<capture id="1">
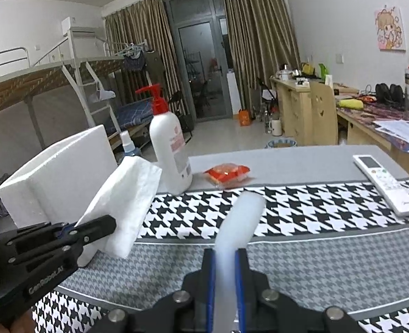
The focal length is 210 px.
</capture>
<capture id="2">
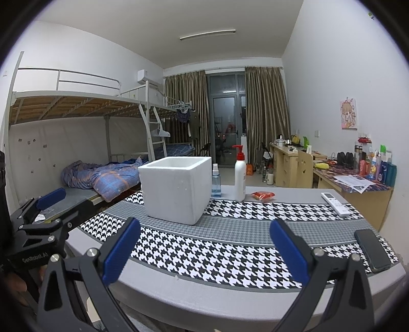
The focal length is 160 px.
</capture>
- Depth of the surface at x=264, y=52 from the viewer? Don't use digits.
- One hundred twelve inches.
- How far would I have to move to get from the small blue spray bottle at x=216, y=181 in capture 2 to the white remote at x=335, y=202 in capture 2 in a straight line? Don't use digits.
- Eighteen inches.
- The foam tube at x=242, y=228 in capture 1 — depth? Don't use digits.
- Five inches.
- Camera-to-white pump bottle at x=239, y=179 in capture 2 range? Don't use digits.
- Twenty-one inches.
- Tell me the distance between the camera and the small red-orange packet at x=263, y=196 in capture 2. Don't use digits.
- Twenty-one inches.
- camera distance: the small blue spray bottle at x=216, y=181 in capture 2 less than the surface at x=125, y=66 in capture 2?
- Yes.
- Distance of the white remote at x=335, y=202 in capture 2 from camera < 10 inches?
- No.
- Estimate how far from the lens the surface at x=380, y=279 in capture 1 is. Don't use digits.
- Six inches.
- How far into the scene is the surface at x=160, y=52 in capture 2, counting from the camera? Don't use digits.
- One hundred fourteen inches.
